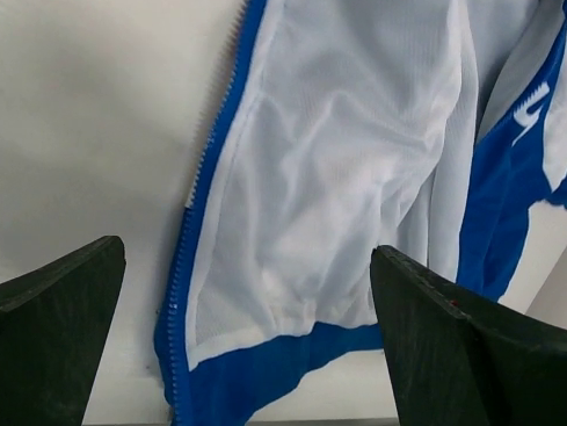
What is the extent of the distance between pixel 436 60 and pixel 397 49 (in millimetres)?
22

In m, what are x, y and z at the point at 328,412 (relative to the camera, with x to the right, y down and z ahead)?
(0.047, 0.208, 0.482)

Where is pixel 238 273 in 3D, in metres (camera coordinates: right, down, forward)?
(-0.028, 0.037, 0.279)

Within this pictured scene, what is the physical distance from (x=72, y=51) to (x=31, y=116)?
0.033 metres

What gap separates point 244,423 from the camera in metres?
0.314

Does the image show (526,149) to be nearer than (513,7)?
No

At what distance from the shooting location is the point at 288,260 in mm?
308

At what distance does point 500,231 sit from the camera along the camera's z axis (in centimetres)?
50.6

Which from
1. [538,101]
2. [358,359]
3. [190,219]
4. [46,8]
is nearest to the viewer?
[46,8]

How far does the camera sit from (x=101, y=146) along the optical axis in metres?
0.212

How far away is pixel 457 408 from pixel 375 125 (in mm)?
206

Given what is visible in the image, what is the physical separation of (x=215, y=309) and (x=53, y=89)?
0.144 meters

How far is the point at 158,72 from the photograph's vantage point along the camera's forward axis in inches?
8.46

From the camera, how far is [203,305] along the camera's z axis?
0.842 ft

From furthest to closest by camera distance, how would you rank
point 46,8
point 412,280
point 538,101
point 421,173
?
point 538,101
point 421,173
point 46,8
point 412,280

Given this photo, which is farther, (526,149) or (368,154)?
(526,149)

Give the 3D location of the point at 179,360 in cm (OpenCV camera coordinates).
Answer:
(-5.6, 7.9, 24.5)

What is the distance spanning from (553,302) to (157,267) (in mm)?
819

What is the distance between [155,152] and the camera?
0.760ft

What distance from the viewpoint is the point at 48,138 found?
195 millimetres

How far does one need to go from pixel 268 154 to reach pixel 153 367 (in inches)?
6.14

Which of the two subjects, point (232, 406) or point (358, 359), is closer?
point (232, 406)

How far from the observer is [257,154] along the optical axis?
0.883 feet
